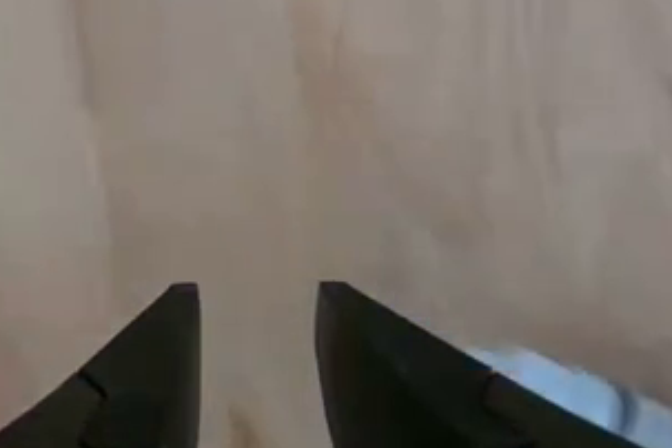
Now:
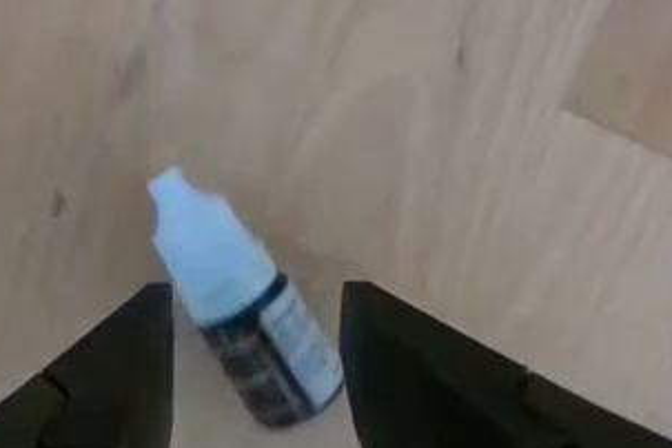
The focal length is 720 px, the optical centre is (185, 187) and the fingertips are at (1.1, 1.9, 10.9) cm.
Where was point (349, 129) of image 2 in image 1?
[611, 225]
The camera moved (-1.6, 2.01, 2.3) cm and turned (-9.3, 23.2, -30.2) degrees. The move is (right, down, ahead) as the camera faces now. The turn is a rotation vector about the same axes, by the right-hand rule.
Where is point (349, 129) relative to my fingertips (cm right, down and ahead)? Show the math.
Match in image 1: (611, 225)
Lens distortion: small
Corrected for the turn = (611, 225) rotated by (9.3, -23.2, 30.2) degrees = (251, 226)
Parallax in x = 251 - 349 = -98 px
Pixels from centre = 251 - 185 = 66 px
Depth = (focal length · move right - pixels from centre · move ahead) / parallax = (720 · (-1.6) - 66 · 2.3) / (-98) = (-1152 - 151.8) / (-98) = -1303.8 / (-98) = 13.3 cm
Right of the camera = (x - centre x) · depth / focal length = (349 - 185) · 13.3 / 720 = 3.0 cm
Down from the camera = (y - centre y) · depth / focal length = (129 - 187) · 13.3 / 720 = -1.1 cm
From the fingertips = (right, down, depth) - fingertips = (3.0, -1.1, 13.3) - (1.1, 1.9, 10.9) = (1.9, -3.0, 2.4) cm
Would closing now pinch that exact spot? no
